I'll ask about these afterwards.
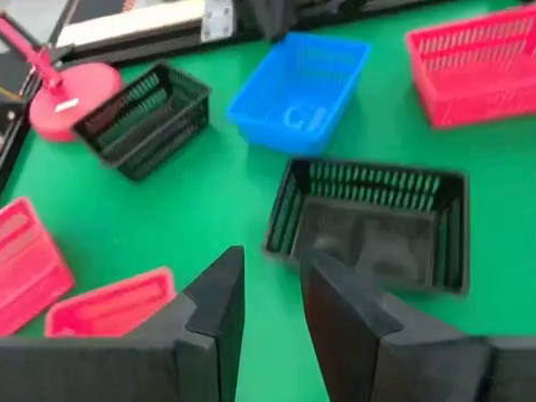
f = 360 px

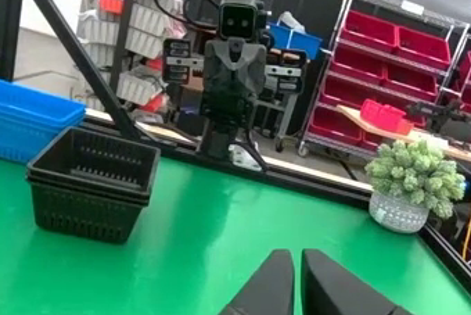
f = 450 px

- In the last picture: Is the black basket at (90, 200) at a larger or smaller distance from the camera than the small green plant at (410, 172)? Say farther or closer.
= closer
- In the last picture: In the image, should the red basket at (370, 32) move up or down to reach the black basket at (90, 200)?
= down
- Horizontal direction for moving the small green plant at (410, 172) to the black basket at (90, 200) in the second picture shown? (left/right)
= left
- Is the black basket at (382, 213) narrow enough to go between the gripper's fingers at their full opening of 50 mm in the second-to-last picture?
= No
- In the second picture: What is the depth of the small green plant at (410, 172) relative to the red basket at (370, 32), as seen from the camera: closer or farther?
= closer
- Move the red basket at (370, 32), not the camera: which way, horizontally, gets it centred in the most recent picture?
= left
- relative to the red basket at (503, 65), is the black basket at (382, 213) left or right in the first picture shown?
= left
